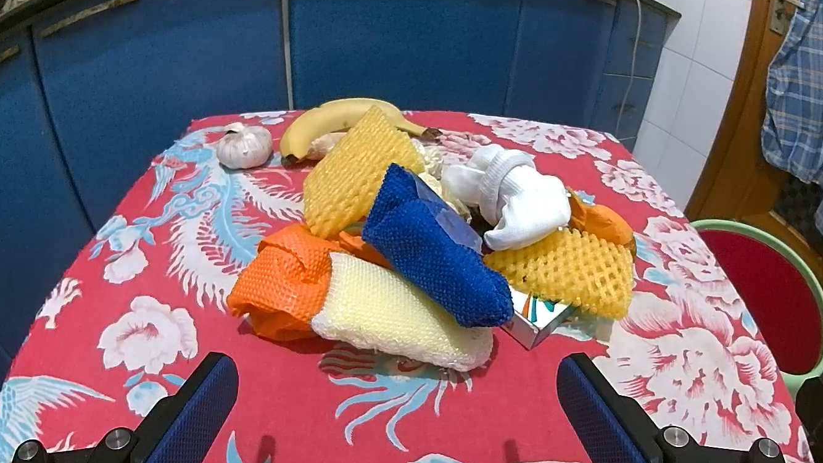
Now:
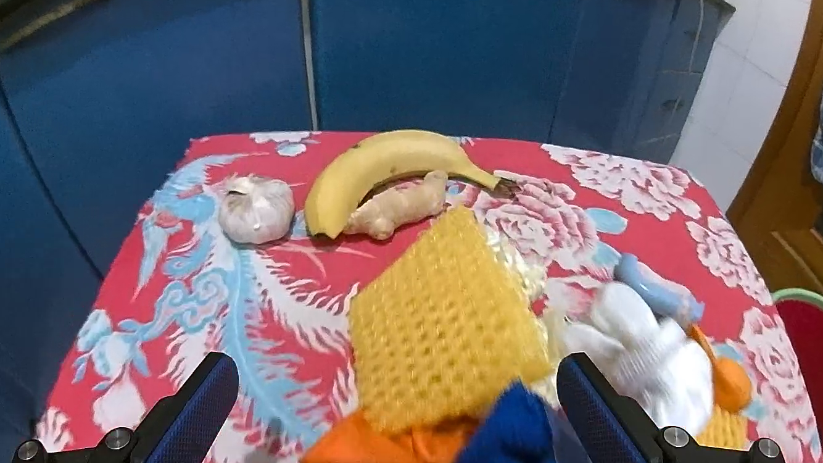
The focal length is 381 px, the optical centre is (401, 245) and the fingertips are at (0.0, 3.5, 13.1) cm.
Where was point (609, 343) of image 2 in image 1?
[474, 172]
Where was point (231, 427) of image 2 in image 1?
[213, 265]
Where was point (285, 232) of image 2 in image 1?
[265, 160]
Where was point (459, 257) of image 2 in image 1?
[371, 128]
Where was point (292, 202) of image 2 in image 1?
[271, 142]
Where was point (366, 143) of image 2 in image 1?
[325, 105]
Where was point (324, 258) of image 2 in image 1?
[292, 175]
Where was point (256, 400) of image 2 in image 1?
[234, 248]
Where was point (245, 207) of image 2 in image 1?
[237, 139]
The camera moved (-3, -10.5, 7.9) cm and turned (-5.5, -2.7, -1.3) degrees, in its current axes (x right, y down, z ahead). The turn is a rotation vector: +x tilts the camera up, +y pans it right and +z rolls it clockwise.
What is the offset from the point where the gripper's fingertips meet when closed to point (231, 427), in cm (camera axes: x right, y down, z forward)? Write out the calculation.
In image 1: (213, 265)
Lens distortion: too large to triangulate
Estimated depth ≈ 16.4 cm
Right of the camera ≈ -8.6 cm
Down from the camera ≈ 9.3 cm
From the fingertips = (right, down, depth) − fingertips = (-8.6, 9.3, 16.4) − (0.0, 3.5, 13.1) = (-8.6, 5.8, 3.3) cm
Between the fingers? no
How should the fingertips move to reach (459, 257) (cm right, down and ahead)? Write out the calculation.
In image 1: (371, 128)
Lens distortion: small
With the camera's turn undone = (371, 128) rotated by (5.5, 2.7, 1.3) degrees = (391, 87)
Parallax in y = 87 − 257 = -170 px
Pixels from centre = 87 − 245 = -158 px
Depth = (focal length × move down − pixels from centre × move ahead) ÷ parallax = (381 × (-10.5) − (-158) × 7.9) ÷ (-170) = (-4000.5 − (-1248.2)) ÷ (-170) = -2752.3 ÷ (-170) = 16.2 cm
Right of the camera = (x − centre x) × depth ÷ focal length = (459 − 401) × 16.2 ÷ 381 = 2.5 cm
Down from the camera = (y − centre y) × depth ÷ focal length = (257 − 245) × 16.2 ÷ 381 = 0.5 cm
From the fingertips = (right, down, depth) − fingertips = (2.5, 0.5, 16.2) − (0.0, 3.5, 13.1) = (2.5, -3.0, 3.1) cm
Between the fingers? no
